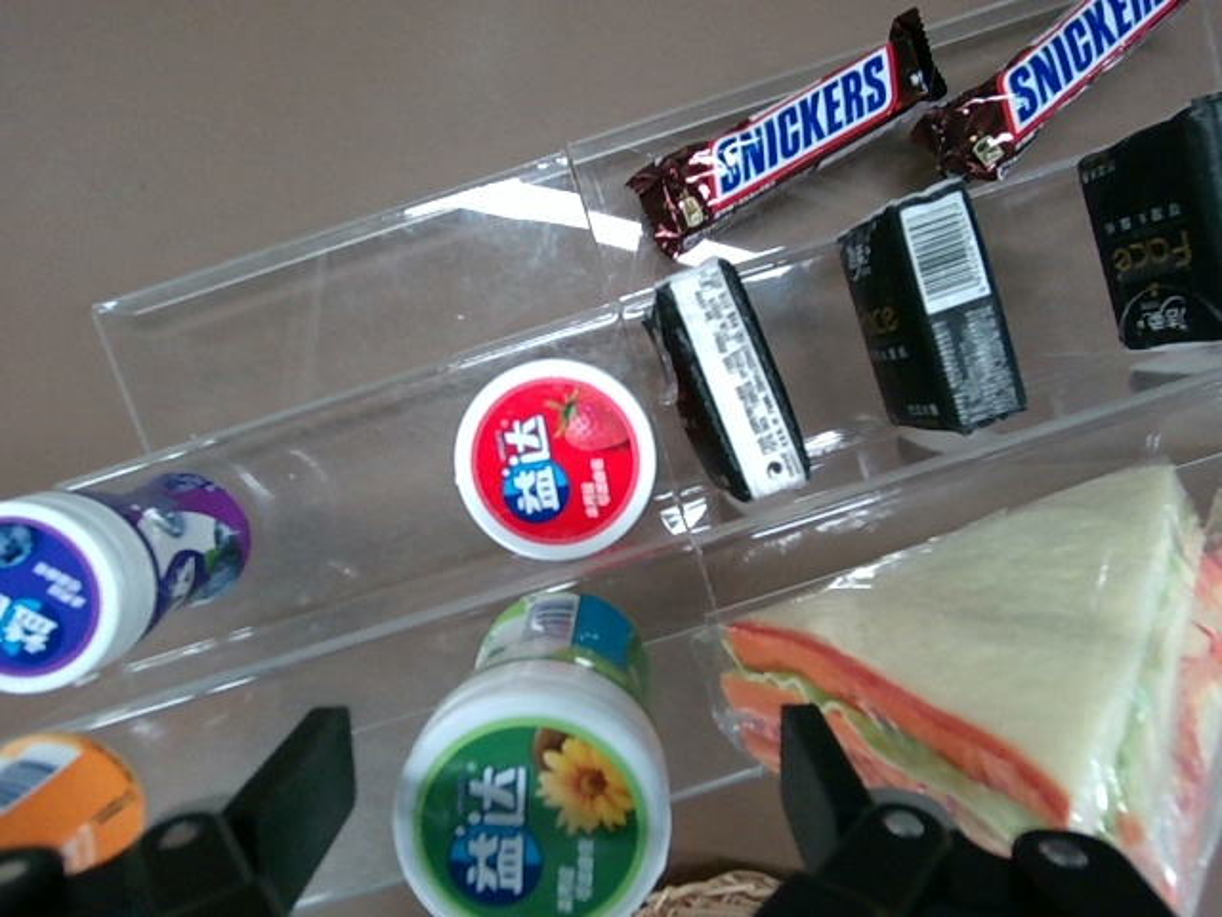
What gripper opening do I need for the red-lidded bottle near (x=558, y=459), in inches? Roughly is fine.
I'd put it at 2 in.
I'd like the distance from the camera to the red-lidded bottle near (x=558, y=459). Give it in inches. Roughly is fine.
Somewhere near 8 in.
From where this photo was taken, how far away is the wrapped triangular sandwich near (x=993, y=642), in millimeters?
Close to 157 mm.
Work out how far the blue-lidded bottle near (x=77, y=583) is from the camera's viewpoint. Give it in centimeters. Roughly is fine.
About 20 cm.
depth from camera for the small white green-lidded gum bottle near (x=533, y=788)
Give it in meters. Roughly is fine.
The camera is 0.14 m from the small white green-lidded gum bottle near (x=533, y=788).
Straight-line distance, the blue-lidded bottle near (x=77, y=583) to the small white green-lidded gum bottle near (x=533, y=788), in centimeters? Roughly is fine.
Estimated: 15 cm.
